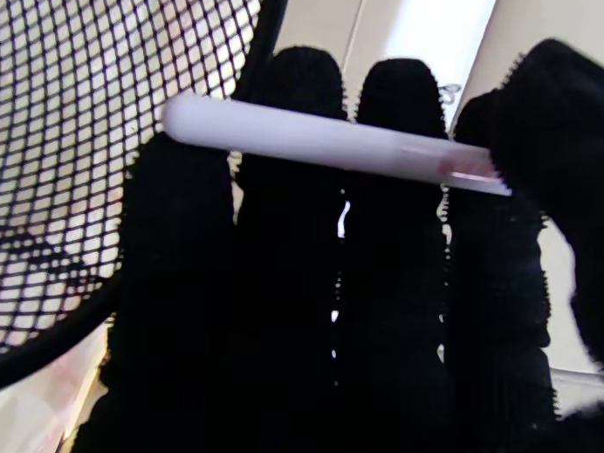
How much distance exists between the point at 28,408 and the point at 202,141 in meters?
0.332

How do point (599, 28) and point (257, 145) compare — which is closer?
point (257, 145)

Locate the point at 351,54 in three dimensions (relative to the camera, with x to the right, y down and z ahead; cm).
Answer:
(3.4, -11.4, 31.3)

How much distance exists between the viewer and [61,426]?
1.376 feet

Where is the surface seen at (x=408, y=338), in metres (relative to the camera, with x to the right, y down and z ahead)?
(0.021, 0.022, 0.093)

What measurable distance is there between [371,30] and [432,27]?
0.040m

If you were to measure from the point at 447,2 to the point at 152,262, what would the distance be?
0.281m

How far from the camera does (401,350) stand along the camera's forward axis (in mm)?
92

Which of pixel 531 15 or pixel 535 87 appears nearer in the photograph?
pixel 535 87

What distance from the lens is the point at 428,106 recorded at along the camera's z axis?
96mm

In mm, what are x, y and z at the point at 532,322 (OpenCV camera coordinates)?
(49, 20, 95)

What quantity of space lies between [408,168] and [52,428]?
1.354 feet

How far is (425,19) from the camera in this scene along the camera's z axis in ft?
0.978

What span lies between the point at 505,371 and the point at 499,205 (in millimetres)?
34

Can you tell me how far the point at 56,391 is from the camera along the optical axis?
378 millimetres

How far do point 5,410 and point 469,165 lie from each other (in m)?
0.333

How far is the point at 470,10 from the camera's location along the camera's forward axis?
0.293 meters

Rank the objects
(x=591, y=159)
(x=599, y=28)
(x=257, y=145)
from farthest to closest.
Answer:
(x=599, y=28), (x=257, y=145), (x=591, y=159)

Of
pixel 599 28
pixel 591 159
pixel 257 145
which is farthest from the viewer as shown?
pixel 599 28

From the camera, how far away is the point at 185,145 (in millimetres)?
91

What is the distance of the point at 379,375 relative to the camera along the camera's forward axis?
0.301 ft

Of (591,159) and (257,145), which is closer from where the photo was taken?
(591,159)

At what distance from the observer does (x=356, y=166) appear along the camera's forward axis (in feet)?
0.296
